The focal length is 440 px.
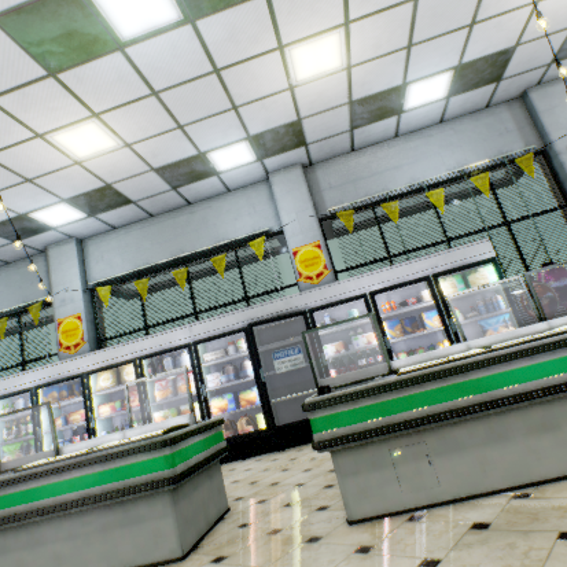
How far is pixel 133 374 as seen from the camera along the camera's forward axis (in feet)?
25.6

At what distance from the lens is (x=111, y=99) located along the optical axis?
18.4ft

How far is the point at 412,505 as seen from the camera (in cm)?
287

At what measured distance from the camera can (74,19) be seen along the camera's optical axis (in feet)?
14.3

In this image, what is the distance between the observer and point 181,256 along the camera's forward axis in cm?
892

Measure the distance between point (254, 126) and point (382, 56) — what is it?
221 cm

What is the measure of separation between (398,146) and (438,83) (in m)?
1.60

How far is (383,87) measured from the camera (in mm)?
6952

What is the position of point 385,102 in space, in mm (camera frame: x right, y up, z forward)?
(1725, 3118, 7387)

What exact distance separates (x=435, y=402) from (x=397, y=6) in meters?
4.93

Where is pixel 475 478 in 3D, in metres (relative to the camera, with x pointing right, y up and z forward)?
(1.18, -1.19, 2.84)

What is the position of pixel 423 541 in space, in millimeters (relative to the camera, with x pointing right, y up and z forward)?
(720, -1327, 2394)

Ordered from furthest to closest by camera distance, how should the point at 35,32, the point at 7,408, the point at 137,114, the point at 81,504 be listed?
the point at 7,408 > the point at 137,114 > the point at 35,32 > the point at 81,504

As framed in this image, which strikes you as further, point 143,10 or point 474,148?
point 474,148

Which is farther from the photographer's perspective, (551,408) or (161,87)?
(161,87)

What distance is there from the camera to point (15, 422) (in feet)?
26.6

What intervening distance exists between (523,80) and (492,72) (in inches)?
38.2

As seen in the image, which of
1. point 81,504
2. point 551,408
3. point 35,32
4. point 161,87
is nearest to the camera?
point 551,408

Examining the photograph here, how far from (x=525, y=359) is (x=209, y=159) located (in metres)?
6.25

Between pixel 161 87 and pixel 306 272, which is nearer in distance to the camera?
pixel 161 87

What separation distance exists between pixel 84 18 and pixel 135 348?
5.12m

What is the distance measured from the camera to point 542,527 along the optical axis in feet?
7.26

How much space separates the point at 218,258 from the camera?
865 cm
